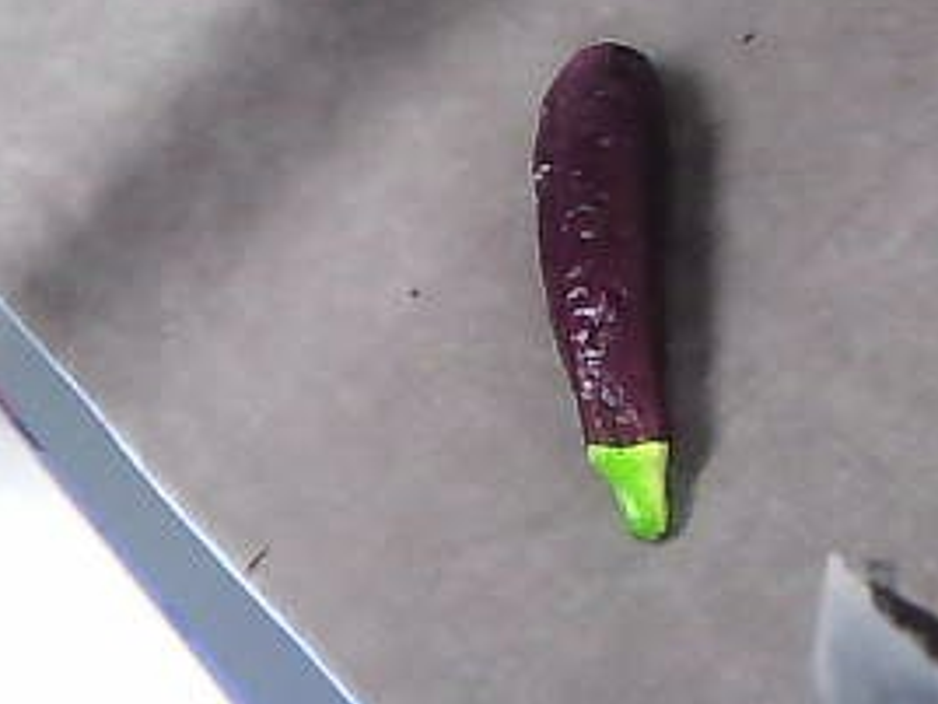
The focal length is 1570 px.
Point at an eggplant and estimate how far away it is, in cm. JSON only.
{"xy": [603, 131], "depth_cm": 50.5}
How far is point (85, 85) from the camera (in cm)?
68.4
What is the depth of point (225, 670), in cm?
53.5
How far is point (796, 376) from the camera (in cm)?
48.0
